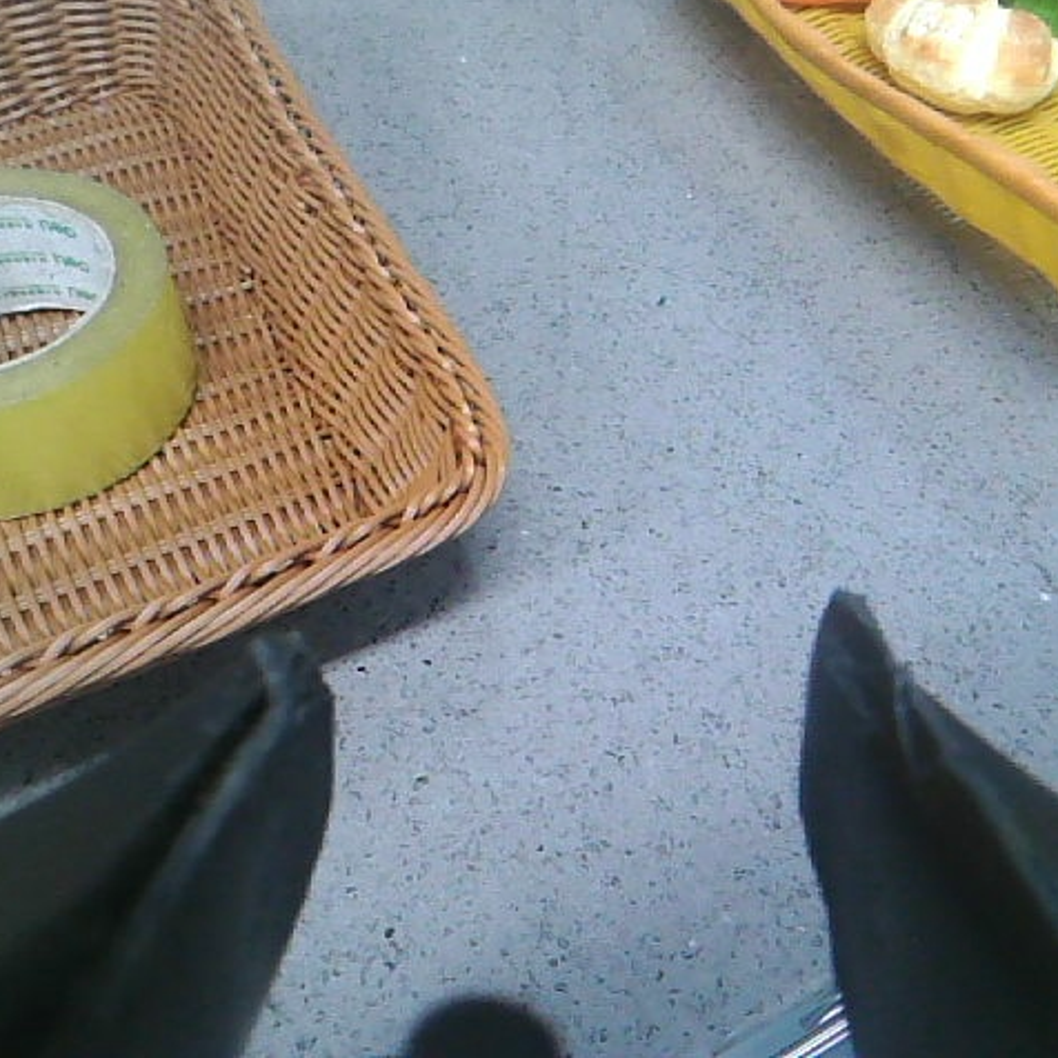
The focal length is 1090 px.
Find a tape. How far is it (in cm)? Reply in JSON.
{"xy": [18, 436], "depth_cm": 31.7}
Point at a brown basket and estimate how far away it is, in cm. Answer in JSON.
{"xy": [338, 447], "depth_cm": 36.7}
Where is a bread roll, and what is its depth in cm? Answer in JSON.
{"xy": [972, 56], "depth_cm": 48.7}
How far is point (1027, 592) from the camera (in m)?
0.367
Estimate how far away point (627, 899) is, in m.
0.298
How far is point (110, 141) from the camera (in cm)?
45.9
